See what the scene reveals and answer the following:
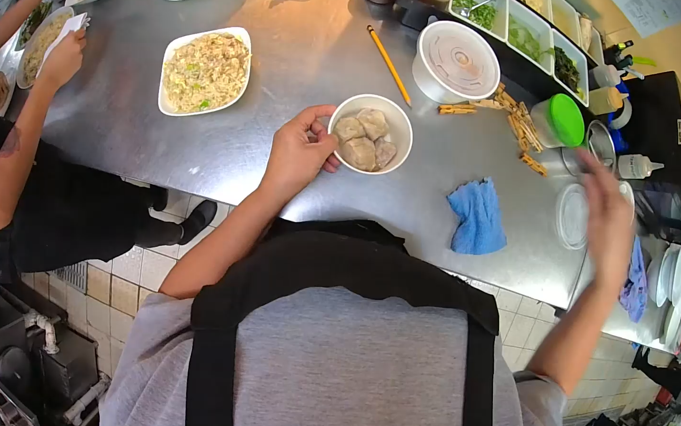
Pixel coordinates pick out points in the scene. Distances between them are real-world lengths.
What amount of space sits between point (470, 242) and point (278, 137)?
33.9 cm

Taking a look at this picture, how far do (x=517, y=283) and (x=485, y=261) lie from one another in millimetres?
98

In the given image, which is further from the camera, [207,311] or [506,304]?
[506,304]

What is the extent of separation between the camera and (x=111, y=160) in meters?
0.40

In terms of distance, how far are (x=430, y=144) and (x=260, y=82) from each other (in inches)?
11.37

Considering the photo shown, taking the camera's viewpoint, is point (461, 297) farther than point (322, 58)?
No

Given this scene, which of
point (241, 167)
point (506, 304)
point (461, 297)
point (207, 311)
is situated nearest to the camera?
point (207, 311)

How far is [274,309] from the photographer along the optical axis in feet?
0.62

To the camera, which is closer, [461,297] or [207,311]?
[207,311]

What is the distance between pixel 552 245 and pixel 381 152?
421 mm

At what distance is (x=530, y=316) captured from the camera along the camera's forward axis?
1.41 m

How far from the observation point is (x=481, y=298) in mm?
231

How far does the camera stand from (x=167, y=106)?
0.37 m

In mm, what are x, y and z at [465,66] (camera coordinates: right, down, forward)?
(191, -229, 379)

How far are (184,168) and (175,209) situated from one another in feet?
3.17

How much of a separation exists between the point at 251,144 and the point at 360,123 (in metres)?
0.17

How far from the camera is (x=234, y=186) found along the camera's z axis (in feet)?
1.40

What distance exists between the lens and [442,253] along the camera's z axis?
462 mm

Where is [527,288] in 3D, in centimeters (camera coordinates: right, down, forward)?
(37.7, 13.6, 48.3)

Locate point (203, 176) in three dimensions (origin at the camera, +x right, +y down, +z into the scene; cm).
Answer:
(-21.1, -6.2, 42.1)

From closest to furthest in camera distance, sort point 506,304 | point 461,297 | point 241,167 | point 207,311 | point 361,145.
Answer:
point 207,311 < point 461,297 < point 361,145 < point 241,167 < point 506,304

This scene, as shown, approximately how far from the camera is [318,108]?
1.140 ft

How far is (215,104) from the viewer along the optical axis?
1.251ft
